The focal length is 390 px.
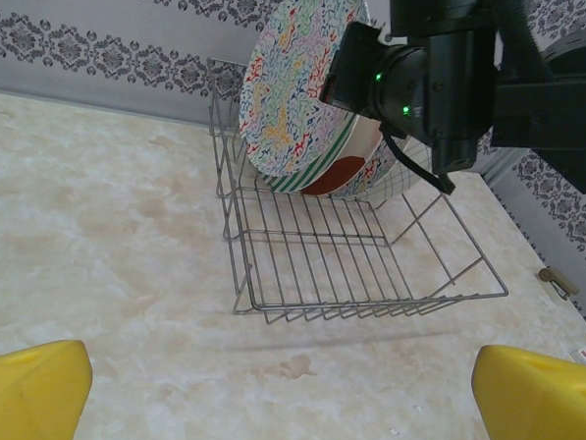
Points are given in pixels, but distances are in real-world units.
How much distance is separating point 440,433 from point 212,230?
377 millimetres

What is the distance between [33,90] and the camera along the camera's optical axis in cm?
58.8

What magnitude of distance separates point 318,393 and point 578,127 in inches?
14.15

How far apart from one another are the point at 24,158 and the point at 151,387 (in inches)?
13.60

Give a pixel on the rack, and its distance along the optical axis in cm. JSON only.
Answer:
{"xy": [354, 267], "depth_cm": 58.2}

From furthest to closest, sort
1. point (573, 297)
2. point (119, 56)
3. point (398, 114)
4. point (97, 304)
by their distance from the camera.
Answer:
point (573, 297)
point (119, 56)
point (97, 304)
point (398, 114)

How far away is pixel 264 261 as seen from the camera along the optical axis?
526 millimetres

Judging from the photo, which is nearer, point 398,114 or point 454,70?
point 454,70

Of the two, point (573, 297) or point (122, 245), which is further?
point (573, 297)

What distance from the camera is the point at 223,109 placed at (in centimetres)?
69.4

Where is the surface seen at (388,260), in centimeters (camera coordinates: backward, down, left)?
(-61.8, 6.5, -15.1)

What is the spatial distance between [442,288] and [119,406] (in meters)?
0.435

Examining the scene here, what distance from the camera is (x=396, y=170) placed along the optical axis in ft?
1.959

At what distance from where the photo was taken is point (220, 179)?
1.941ft

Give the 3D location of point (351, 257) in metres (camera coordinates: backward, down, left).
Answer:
(-0.592, 0.058, -0.089)

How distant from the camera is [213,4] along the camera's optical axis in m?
0.561

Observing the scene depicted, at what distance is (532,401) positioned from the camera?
0.249 feet

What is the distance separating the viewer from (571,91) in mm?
179
